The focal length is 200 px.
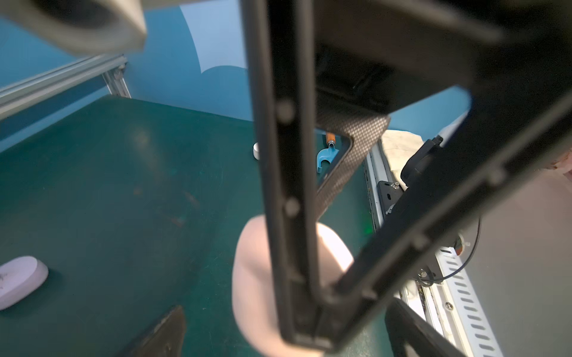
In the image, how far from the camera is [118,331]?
226 mm

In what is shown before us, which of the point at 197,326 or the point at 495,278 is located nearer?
the point at 197,326

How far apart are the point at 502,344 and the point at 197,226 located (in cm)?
45.0

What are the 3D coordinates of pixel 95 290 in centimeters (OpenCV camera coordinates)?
(-23.1, 10.7, 24.9)

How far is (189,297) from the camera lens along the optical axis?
0.255 meters

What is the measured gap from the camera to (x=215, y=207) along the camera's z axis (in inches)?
13.72

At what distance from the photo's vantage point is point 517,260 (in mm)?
348

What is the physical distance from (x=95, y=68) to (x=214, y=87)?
0.266 m

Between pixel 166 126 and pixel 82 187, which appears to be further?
pixel 166 126

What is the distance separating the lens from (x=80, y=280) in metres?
0.254

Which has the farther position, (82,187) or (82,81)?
(82,81)

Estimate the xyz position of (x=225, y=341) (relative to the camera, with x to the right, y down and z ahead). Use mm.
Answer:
(-64, 153, 231)

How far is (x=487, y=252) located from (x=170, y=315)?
19.38 inches

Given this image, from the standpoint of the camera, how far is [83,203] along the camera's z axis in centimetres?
32.7

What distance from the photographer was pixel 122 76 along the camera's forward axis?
0.563m

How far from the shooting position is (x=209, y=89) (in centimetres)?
55.8

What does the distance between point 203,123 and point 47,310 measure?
0.417 meters
